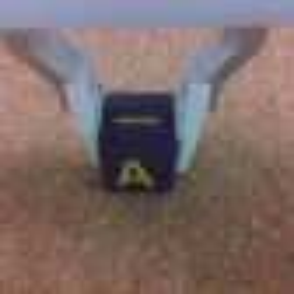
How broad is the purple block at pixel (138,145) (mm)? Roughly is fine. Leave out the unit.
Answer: 34
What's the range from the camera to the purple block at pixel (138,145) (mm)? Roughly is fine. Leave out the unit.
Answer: 161
